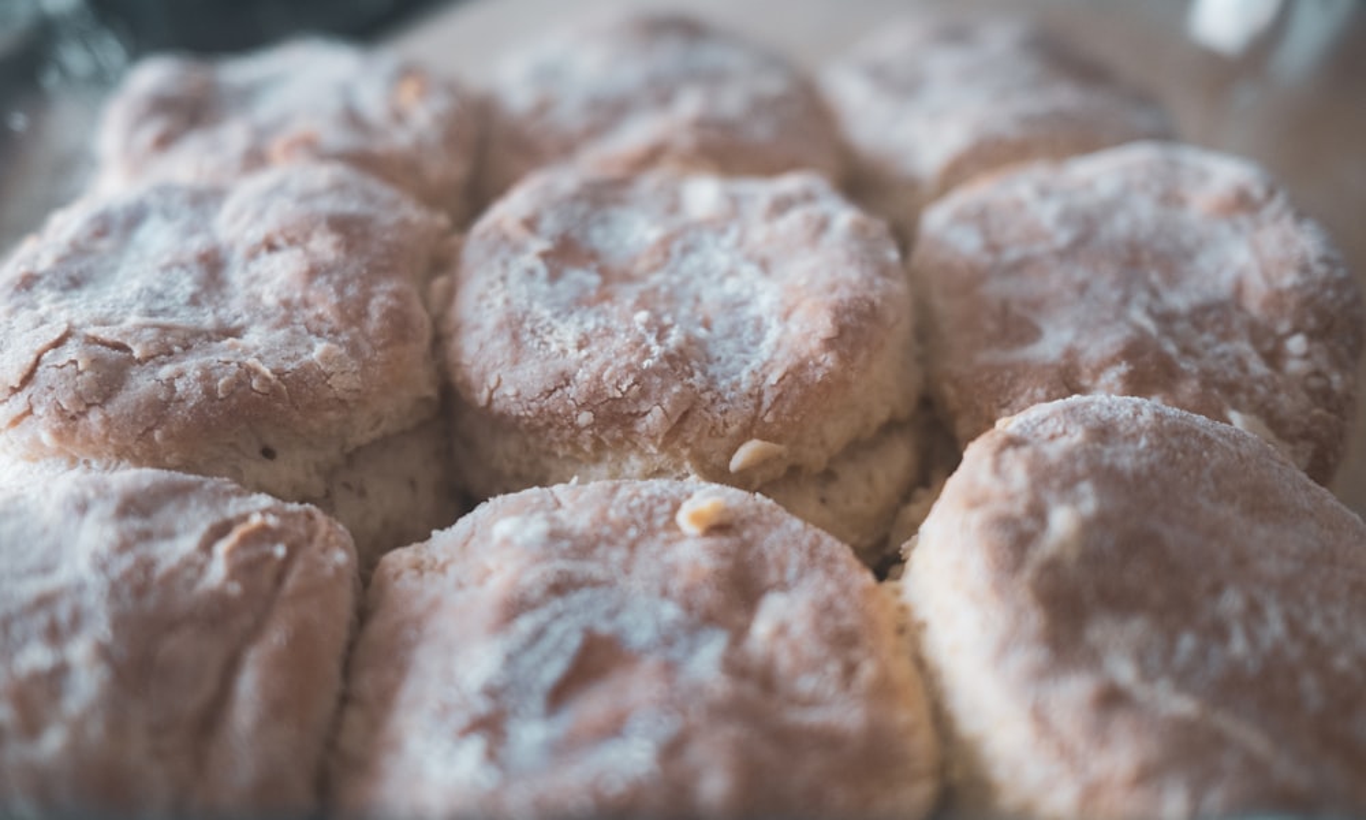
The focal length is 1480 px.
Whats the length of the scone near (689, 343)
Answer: Roughly 6.5 cm
